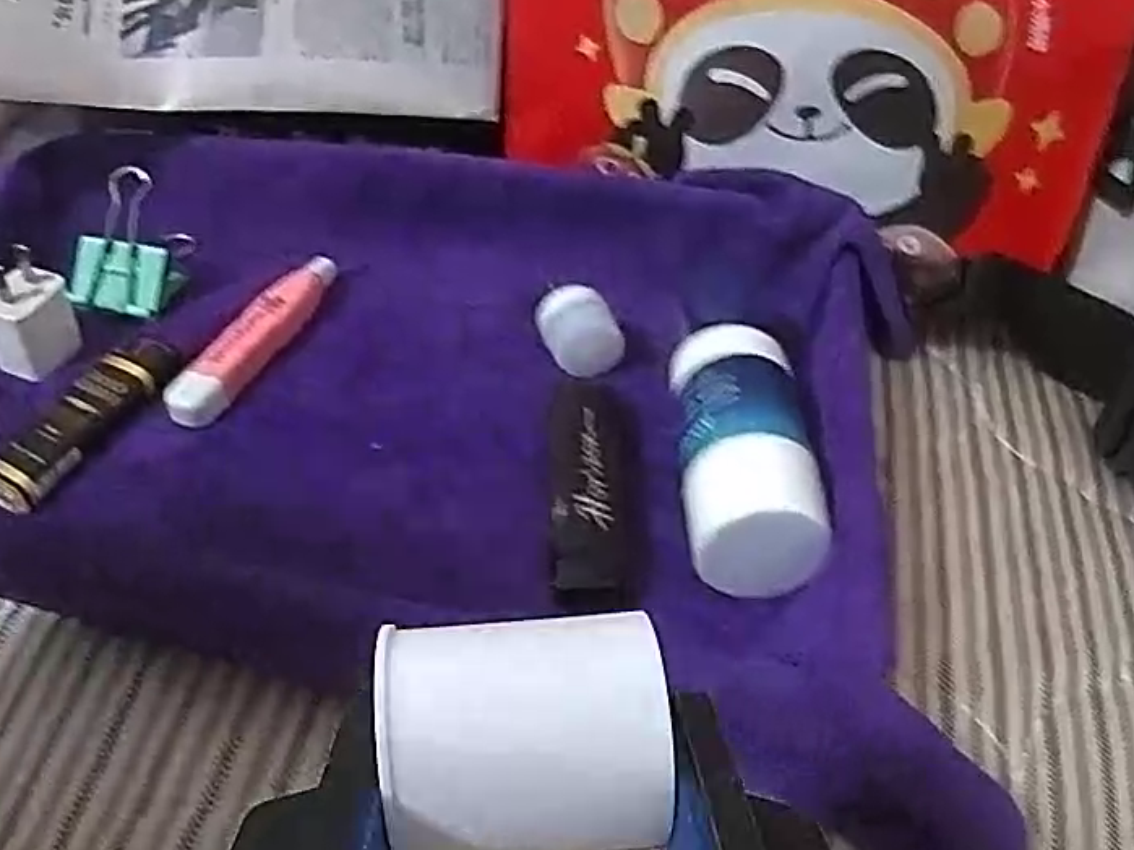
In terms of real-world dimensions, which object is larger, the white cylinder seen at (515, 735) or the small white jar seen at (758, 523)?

the small white jar

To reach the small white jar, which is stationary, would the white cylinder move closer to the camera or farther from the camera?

farther

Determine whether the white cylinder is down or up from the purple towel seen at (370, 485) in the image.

down

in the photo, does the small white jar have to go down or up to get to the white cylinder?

down

